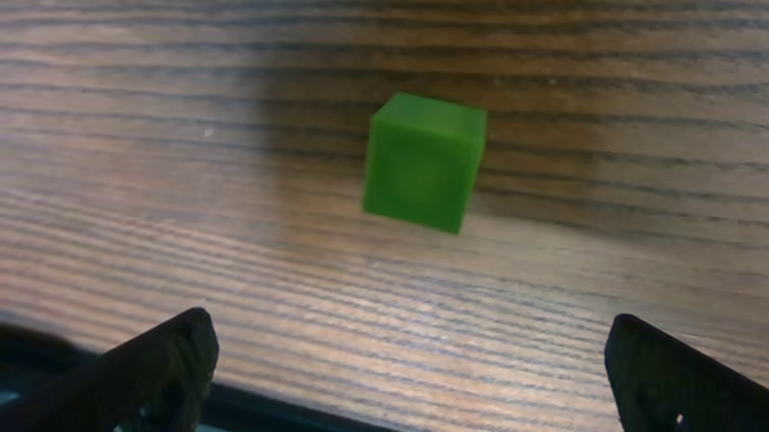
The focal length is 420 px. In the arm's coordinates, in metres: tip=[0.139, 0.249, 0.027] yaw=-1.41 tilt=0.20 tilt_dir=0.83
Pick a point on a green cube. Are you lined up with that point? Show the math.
Green cube: pixel (426, 163)
Where the gripper would land: (438, 236)
Error right in the image ≈ 0.001 m
Error up in the image ≈ 0.035 m
Image right, in the arm's axes = (cos(yaw), sin(yaw)) = (cos(-1.41), sin(-1.41)) = (0.160, -0.987)
Image up, in the arm's axes = (-sin(yaw), cos(yaw)) = (0.987, 0.160)
Move = error right * image right + error up * image up = 0.001 * (0.160, -0.987) + 0.035 * (0.987, 0.160) = (0.035, 0.005) m
New position = tip + move = (0.139, 0.249) + (0.035, 0.005) = (0.174, 0.254) m
Distance to move = sqrt(0.035^2 + 0.005^2) = 0.035 m
Lined up (within 0.02 m)? 0.035 >= 0.02, so no
